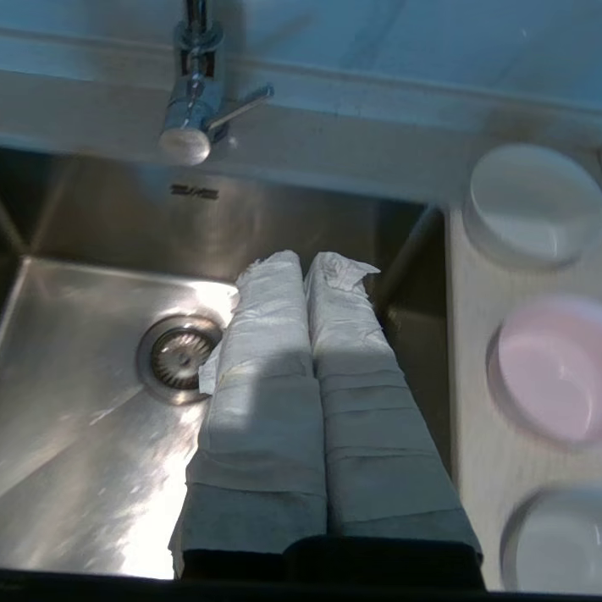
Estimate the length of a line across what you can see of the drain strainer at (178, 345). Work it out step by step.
True size ≈ 11.1 cm
Edge pixels: (164, 398), (187, 316)
Apparent size = √((187 − 164)² + (398 − 316)²) = 85 px
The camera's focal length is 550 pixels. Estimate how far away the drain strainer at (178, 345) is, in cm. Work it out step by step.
Distance from the camera = focal length × true size ÷ apparent size = 550 × 11.1 ÷ 85 = 71.8 cm
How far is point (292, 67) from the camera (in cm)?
54.3
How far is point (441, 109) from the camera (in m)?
0.561
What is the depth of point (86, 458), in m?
0.623
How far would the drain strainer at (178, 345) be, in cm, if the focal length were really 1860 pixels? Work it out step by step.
Distance from the camera = focal length × true size ÷ apparent size = 1860 × 11.1 ÷ 85 = 242.9 cm
